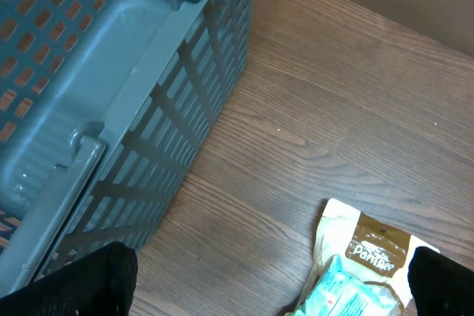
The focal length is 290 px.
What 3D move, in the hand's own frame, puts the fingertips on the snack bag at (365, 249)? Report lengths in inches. 4.7 inches right, then 7.2 inches down, then 7.7 inches forward
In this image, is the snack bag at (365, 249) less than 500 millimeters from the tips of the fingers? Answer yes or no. yes
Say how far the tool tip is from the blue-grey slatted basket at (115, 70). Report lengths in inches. 16.9 inches
